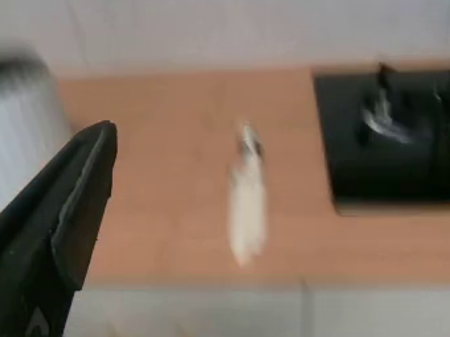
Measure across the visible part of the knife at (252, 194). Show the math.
True size ≈ 5.0 cm
Edge pixels: (230, 194), (265, 194)
Size in the image = 265 - 230 = 35 px
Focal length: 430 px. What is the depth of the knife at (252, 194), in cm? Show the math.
Distance from the camera = focal length × true size / size in the image = 430 × 5.0 / 35 = 61.4 cm
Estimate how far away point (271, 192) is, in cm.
59.6
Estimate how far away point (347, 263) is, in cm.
48.3
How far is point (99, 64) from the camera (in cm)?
101.3
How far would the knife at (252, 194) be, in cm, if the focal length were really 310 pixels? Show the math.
Distance from the camera = focal length × true size / size in the image = 310 × 5.0 / 35 = 44.3 cm
